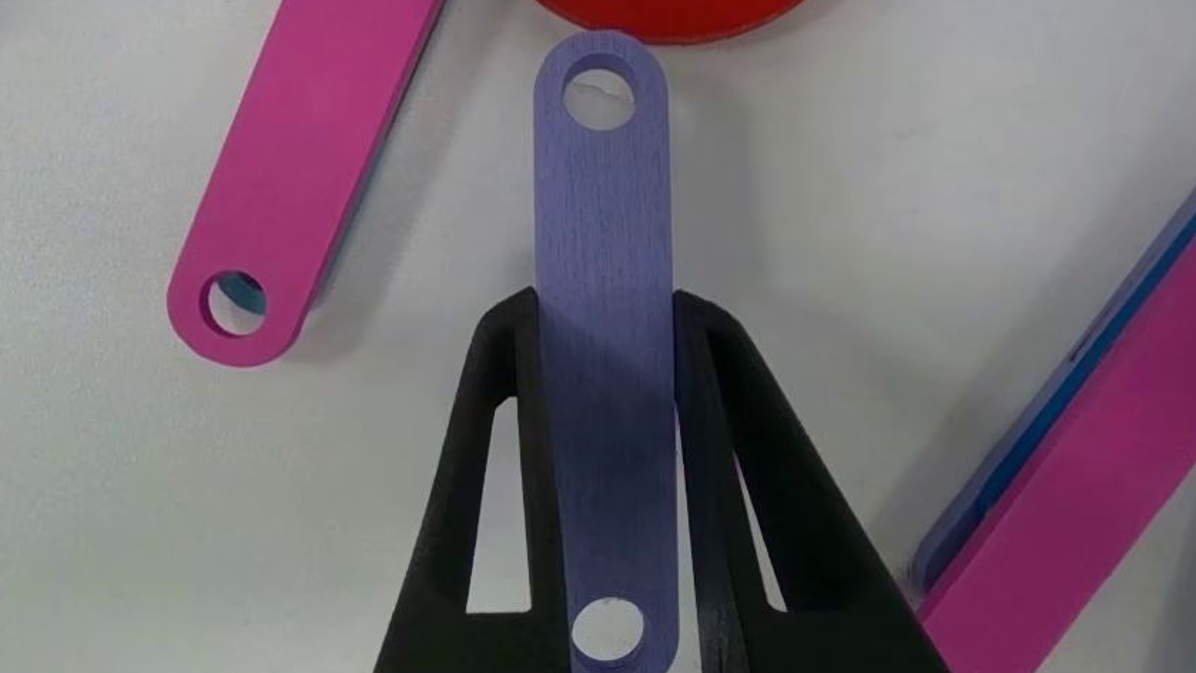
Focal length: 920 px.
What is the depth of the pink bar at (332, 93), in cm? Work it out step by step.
Actual size ≈ 2.0 cm
Opposite edges: (257, 62), (391, 118)
Apparent size = sqrt((391 - 257)^2 + (118 - 62)^2) = 145 px
Depth = focal length * actual size / apparent size = 920 * 2.0 / 145 = 12.7 cm
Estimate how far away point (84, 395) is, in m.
0.14
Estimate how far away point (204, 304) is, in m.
0.14
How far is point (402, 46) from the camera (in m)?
0.13
